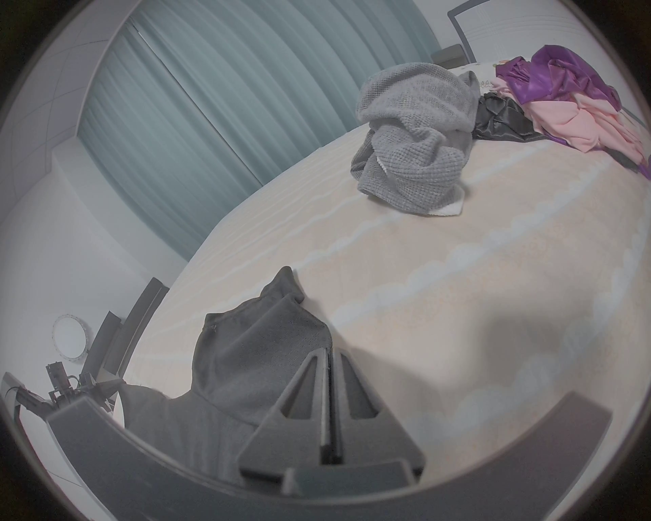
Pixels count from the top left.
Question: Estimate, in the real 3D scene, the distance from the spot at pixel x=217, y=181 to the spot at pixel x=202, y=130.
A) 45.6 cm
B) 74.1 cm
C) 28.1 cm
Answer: A

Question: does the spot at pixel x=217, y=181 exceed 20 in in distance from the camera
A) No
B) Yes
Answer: B

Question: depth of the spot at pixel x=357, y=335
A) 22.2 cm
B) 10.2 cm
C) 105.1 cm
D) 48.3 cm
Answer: B

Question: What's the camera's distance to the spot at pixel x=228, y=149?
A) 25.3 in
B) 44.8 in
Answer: B

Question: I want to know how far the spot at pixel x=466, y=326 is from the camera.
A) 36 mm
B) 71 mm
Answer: B

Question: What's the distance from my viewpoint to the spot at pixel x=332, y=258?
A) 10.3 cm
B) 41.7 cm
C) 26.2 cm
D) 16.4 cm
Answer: D

